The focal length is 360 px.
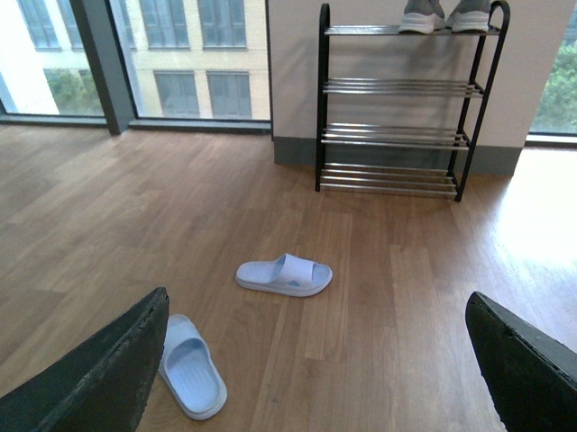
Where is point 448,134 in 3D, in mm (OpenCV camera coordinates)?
(590, -317, 1320)

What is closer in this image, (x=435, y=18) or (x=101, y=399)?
(x=101, y=399)

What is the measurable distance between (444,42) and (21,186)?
5.182 feet

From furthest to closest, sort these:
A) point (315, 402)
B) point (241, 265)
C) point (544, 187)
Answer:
point (544, 187) → point (241, 265) → point (315, 402)

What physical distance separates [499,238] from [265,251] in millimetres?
657

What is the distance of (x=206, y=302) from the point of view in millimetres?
814

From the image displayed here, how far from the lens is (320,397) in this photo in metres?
0.628

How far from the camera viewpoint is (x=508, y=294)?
816 mm

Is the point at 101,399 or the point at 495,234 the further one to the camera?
the point at 495,234

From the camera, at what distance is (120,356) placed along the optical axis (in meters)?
0.074

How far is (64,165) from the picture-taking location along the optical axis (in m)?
1.477

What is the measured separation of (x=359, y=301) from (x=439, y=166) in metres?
0.802

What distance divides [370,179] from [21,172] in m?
1.382

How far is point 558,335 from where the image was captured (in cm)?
72.0

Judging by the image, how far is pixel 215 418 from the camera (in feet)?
1.984

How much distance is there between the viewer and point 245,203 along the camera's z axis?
1.183 m

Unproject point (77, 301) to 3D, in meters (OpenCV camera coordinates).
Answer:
(-0.488, 0.189, 0.821)
